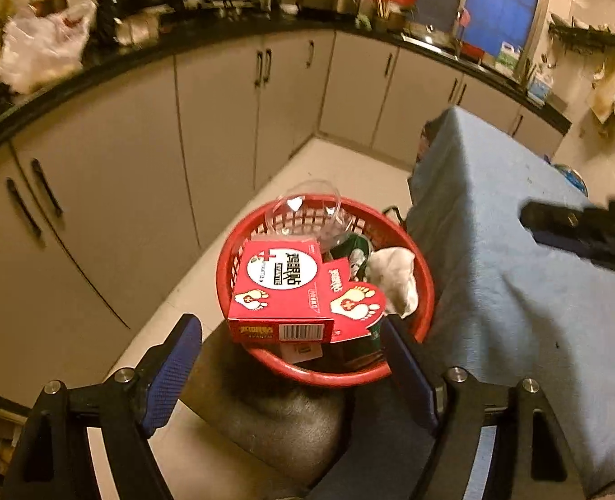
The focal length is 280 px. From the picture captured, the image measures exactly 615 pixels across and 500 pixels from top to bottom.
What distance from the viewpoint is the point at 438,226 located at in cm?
33.4

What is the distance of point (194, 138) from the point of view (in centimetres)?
66.4

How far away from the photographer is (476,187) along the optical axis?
274 millimetres

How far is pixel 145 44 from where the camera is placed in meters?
0.356

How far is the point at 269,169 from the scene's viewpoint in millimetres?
1260

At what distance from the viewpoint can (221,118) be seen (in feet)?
2.380

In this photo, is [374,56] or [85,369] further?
[374,56]

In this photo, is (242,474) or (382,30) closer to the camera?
(242,474)

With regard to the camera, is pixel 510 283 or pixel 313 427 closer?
pixel 510 283

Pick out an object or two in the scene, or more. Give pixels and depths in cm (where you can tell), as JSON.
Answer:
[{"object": "clear plastic cup", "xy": [307, 209]}, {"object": "red box", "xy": [280, 286], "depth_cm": 20.1}, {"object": "stool", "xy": [276, 417], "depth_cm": 31.3}, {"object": "crumpled tissue", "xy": [398, 277], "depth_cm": 22.9}, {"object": "red basket", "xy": [425, 300], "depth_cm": 23.9}]

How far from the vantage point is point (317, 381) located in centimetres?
18.5

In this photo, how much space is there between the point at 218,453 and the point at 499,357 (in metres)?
0.769

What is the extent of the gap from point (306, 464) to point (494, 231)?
1.129 ft

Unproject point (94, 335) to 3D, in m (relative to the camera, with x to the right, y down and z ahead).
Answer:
(-0.557, 0.233, 0.548)

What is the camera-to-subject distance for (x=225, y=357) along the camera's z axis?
1.142ft

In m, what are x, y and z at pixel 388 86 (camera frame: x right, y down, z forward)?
(0.458, -0.892, 1.292)

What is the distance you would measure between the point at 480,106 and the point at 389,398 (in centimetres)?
154.3

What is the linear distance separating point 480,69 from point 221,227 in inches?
63.62
